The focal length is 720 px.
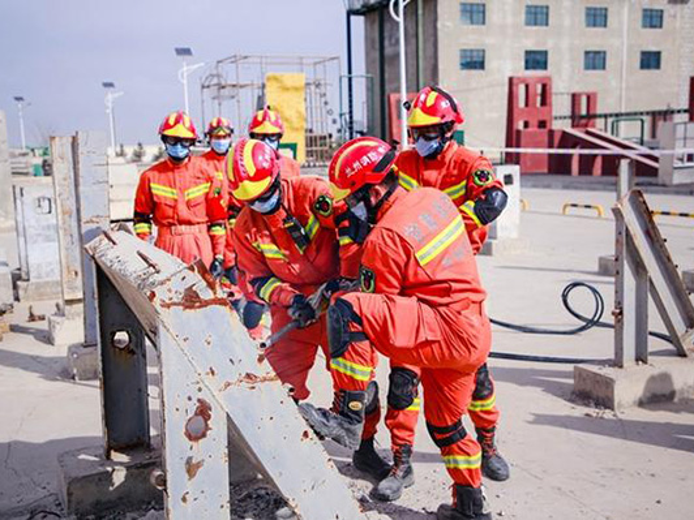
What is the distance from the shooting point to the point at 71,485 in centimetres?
337

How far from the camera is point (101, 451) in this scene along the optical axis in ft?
11.9

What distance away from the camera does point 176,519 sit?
6.90ft

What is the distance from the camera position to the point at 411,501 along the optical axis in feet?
11.8

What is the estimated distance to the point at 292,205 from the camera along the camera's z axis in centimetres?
395

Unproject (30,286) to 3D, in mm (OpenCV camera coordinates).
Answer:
(-3786, 312, 8592)

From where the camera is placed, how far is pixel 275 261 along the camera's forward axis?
3900 millimetres

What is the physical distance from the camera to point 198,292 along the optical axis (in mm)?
2056

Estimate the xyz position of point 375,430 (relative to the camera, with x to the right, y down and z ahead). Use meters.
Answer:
(0.15, 0.93, 3.93)

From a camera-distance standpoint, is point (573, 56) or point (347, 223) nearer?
point (347, 223)

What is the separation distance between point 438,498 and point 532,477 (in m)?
0.56

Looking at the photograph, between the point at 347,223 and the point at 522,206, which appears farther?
the point at 522,206

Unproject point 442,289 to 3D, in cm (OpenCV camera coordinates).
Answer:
(38, 12, 289)

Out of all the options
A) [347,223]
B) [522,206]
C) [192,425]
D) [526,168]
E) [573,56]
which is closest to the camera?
[192,425]

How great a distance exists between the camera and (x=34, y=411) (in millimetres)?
5020

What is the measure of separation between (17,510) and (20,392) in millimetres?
2024

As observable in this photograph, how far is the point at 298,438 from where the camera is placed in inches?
88.3

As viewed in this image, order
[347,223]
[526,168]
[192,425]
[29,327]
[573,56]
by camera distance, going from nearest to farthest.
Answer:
[192,425] < [347,223] < [29,327] < [526,168] < [573,56]

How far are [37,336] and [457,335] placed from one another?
556 cm

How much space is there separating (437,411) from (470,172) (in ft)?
6.00

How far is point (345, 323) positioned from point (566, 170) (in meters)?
24.7

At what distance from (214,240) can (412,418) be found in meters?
3.11
